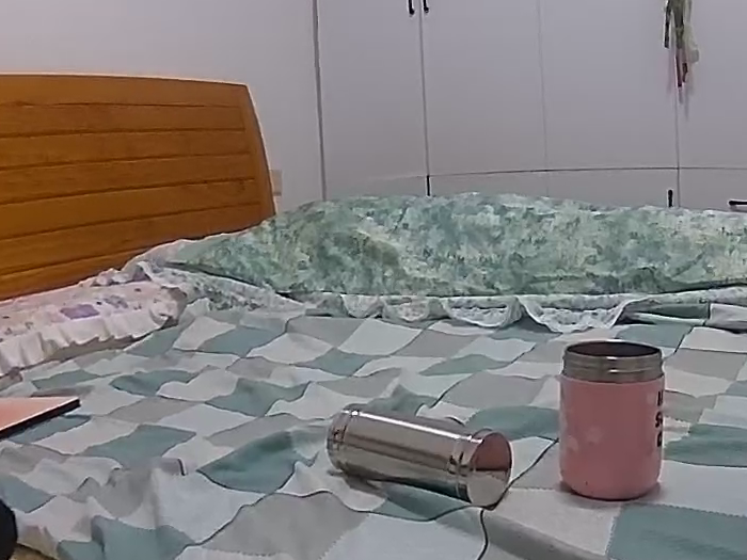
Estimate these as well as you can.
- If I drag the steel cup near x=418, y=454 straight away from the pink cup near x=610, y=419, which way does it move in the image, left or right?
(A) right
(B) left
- (B) left
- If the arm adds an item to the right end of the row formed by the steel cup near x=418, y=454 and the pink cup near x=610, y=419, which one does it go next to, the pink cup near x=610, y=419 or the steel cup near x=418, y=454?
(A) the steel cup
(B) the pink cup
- (B) the pink cup
